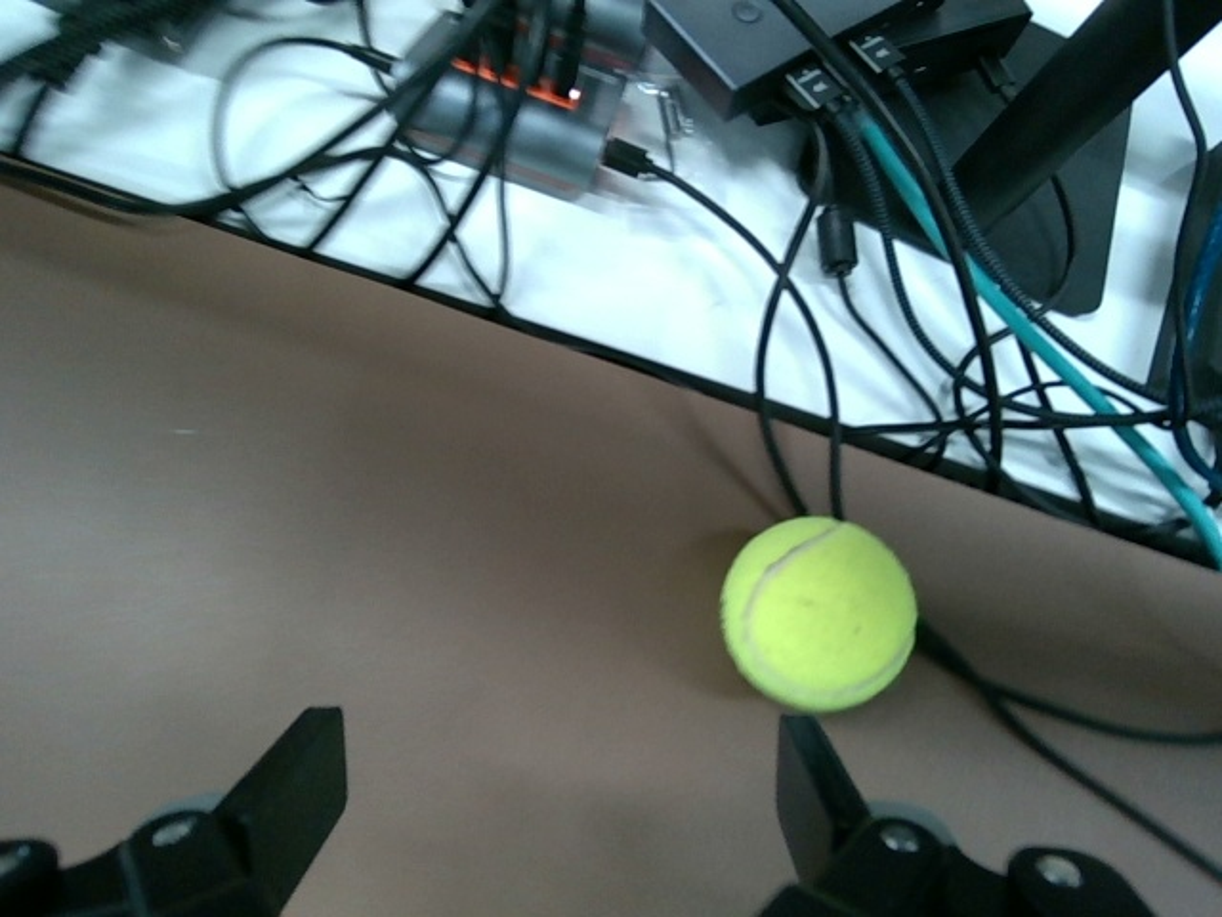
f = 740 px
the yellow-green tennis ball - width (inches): 2.6
